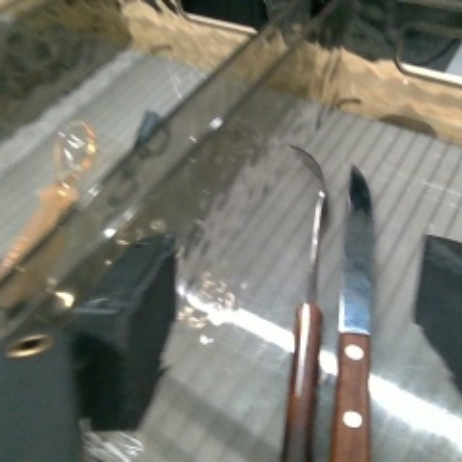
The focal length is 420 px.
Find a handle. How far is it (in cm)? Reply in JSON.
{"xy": [351, 416], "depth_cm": 16.3}
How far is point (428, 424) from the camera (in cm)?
16.8
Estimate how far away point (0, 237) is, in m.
0.25
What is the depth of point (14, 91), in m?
0.29
